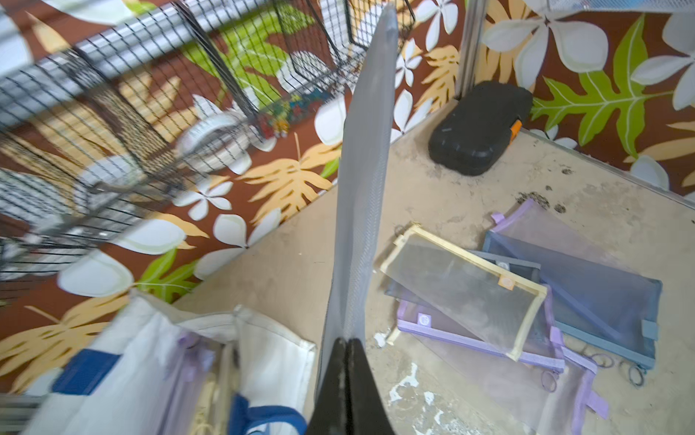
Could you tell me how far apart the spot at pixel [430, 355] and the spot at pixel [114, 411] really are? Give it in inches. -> 15.8 in
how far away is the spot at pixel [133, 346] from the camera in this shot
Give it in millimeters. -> 276 mm
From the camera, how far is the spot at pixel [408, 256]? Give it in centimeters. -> 45.7 cm
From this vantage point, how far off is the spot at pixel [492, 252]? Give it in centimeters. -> 44.3 cm
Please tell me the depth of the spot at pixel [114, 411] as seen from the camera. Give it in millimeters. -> 273 mm
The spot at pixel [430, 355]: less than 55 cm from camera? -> yes
